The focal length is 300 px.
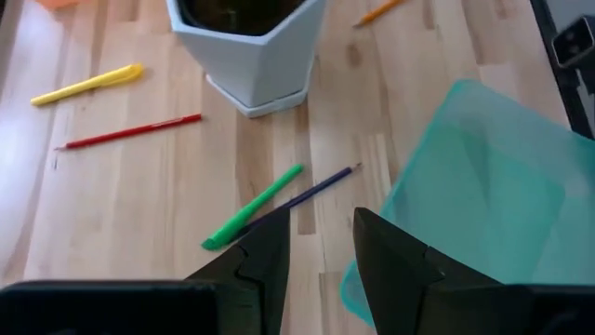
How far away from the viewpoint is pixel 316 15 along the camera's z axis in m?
0.254

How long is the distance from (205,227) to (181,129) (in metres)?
0.122

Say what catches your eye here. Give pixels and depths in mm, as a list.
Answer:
- yellow pen (86, 84): 370 mm
- dark pencil (311, 190): 337 mm
- red pencil (129, 131): 355 mm
- green pen (253, 207): 327 mm

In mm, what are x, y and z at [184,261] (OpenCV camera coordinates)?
(-121, 96, 316)

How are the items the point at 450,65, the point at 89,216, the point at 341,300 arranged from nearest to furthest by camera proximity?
the point at 341,300, the point at 89,216, the point at 450,65

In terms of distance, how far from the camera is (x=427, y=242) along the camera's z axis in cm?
32.2

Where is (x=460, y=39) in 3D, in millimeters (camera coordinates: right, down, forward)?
(213, -173, 396)

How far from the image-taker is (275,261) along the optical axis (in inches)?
2.73

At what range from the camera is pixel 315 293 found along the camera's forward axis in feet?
1.009

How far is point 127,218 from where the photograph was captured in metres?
0.329

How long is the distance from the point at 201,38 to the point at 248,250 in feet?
0.712

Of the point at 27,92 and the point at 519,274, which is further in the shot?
the point at 27,92

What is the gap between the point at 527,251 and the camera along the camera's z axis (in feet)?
1.048

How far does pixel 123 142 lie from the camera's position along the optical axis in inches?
13.94

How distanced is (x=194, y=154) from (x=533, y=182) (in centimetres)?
39.1

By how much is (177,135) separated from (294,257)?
197 millimetres

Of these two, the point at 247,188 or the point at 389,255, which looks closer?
the point at 389,255

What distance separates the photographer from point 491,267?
315 millimetres
